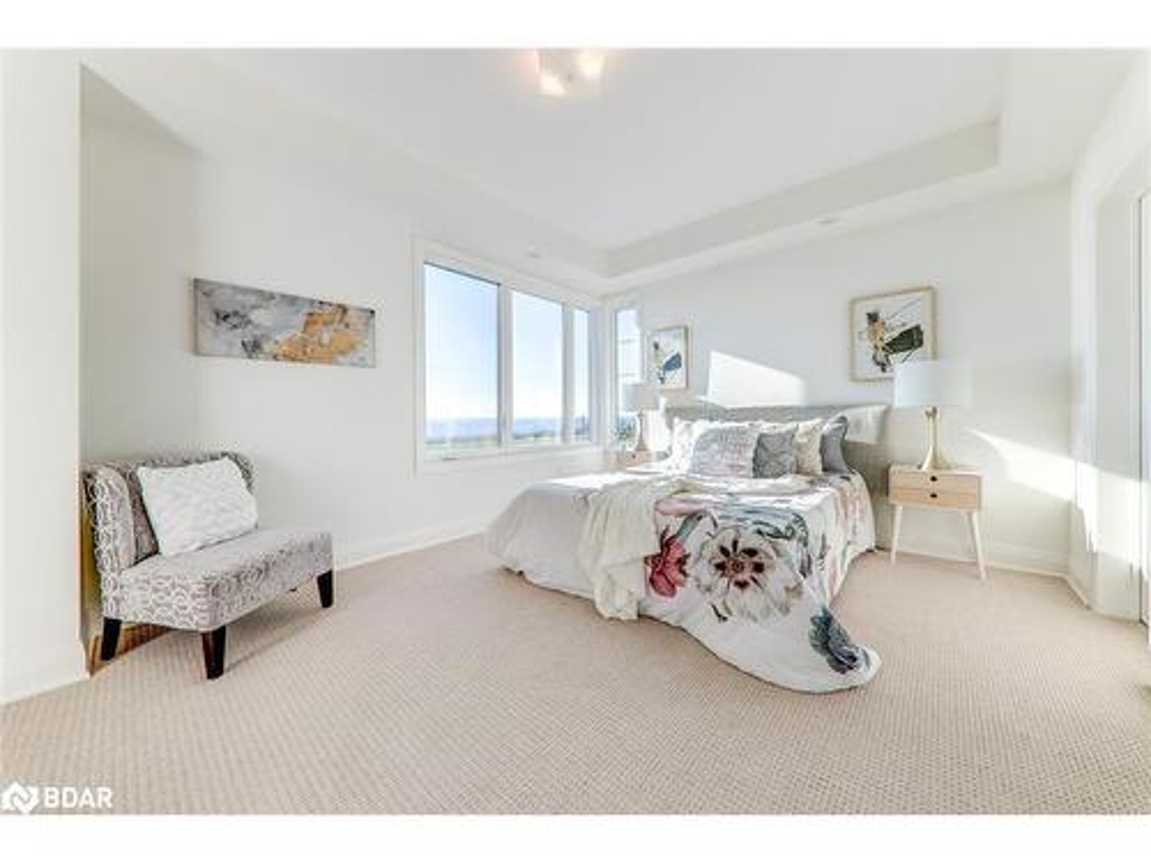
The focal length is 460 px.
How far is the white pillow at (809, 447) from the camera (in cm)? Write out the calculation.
Edges: (810, 420), (808, 475)
Real span ≈ 38.2 cm
Span in pixels = √((810 − 808)² + (475 − 420)²) = 55 px
Distance from the camera = focal length × real span ÷ span in pixels = 460 × 38.2 ÷ 55 = 319.5 cm
